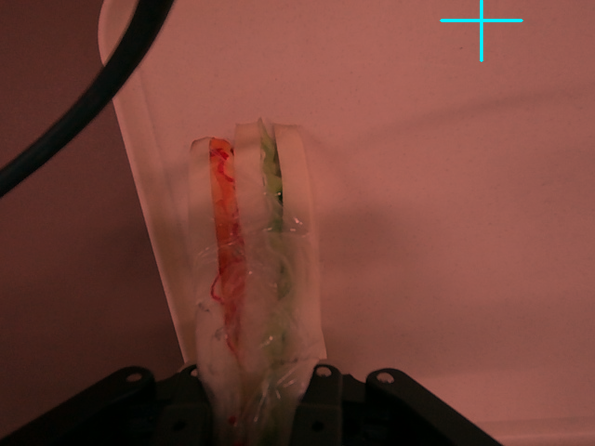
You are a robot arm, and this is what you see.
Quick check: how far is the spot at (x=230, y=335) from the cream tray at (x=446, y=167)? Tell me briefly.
My estimate is 123 mm.
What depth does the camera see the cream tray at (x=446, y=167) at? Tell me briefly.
It's roughly 167 mm from the lens.
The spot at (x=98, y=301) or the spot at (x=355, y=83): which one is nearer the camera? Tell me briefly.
The spot at (x=355, y=83) is the nearer one.
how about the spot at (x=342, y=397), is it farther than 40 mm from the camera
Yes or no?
Yes
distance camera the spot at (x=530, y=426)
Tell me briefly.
That's 191 mm.
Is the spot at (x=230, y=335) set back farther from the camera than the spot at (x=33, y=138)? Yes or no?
No
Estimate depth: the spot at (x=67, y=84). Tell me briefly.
Somewhere near 183 mm.
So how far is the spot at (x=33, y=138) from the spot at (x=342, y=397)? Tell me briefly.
Looks like 203 mm.
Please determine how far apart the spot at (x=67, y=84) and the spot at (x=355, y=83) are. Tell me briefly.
I'd say 146 mm.
